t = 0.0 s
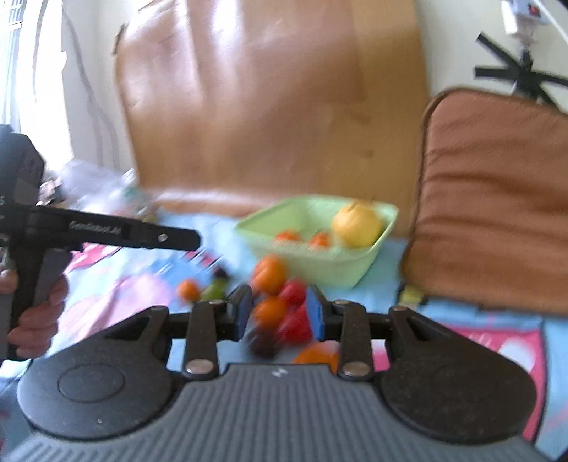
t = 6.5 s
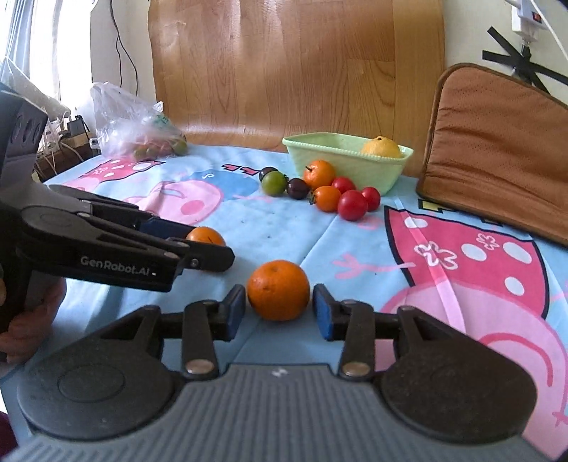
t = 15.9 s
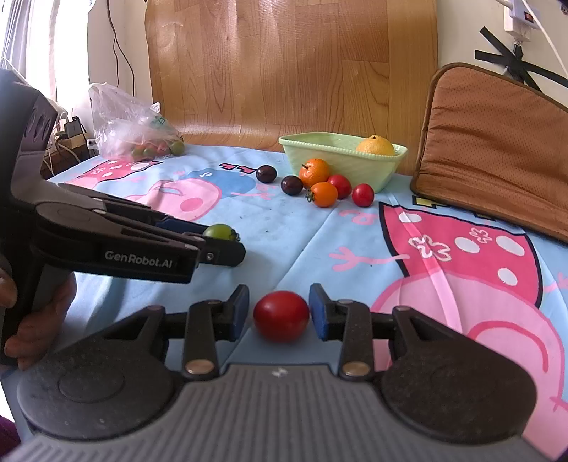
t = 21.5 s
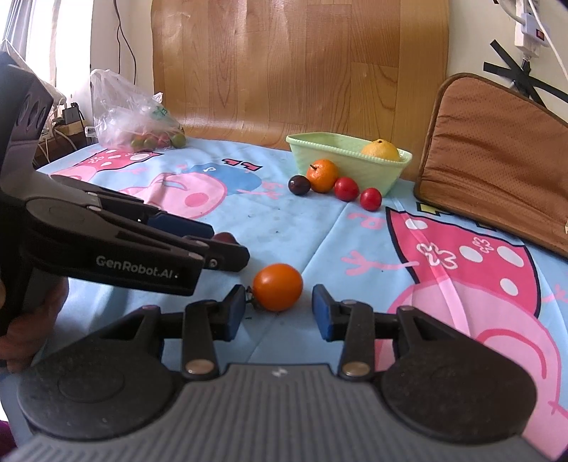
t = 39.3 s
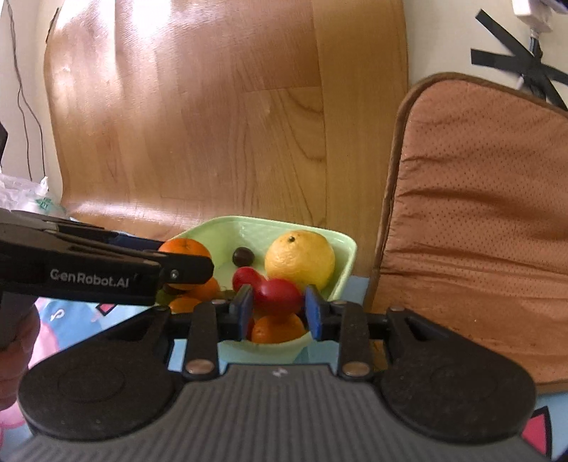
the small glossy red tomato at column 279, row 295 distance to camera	13.6 cm.
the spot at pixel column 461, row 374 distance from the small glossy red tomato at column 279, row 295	10.1 cm.
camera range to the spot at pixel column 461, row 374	4.5 cm.
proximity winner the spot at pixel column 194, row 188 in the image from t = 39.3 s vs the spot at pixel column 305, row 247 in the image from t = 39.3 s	The spot at pixel column 305, row 247 in the image from t = 39.3 s.
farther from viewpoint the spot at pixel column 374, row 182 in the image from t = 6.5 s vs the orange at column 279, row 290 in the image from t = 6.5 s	The spot at pixel column 374, row 182 in the image from t = 6.5 s.
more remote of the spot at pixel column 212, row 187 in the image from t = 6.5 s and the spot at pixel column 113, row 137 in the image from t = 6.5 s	The spot at pixel column 113, row 137 in the image from t = 6.5 s.
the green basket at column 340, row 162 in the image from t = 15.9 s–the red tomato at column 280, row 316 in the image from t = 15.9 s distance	24.2 cm.
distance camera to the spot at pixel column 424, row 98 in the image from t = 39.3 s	20.5 cm.
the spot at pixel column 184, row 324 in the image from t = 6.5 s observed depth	7.7 cm.
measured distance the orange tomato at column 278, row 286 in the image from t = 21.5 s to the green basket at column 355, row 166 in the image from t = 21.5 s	22.2 cm.
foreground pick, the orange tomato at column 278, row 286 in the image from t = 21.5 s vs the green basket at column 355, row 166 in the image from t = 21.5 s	The orange tomato.
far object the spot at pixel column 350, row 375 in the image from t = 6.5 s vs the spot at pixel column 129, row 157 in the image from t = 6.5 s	The spot at pixel column 129, row 157 in the image from t = 6.5 s.
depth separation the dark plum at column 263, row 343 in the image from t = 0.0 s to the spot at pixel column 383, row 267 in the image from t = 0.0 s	10.0 cm.
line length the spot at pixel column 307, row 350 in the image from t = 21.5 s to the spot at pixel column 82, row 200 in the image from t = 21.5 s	15.0 cm.
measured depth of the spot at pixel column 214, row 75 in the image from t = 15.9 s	55.5 cm.
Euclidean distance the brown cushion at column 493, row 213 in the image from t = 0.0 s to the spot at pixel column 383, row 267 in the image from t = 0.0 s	18.9 cm.
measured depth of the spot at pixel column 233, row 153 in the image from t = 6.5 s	49.7 cm.
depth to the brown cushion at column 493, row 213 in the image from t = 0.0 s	27.9 cm.
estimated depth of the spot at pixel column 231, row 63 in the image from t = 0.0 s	40.0 cm.
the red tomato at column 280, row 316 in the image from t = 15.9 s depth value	11.8 cm.
